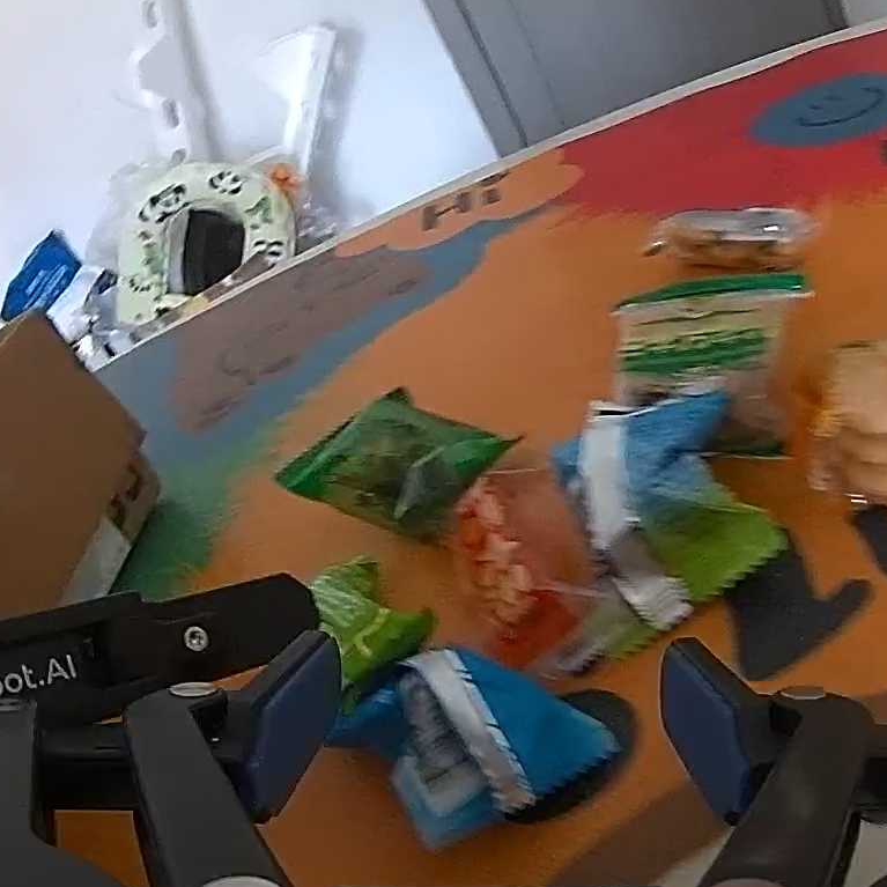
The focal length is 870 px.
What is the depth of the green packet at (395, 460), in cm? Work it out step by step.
True size ≈ 3.7 cm
Edges: (368, 521), (419, 408)
Size in the image = √((419 - 368)² + (521 - 408)²) = 124 px
Distance from the camera = focal length · true size / size in the image = 870 · 3.7 / 124 = 26.0 cm
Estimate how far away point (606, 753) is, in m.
0.17
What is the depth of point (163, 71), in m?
1.61
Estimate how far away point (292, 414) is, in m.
0.36
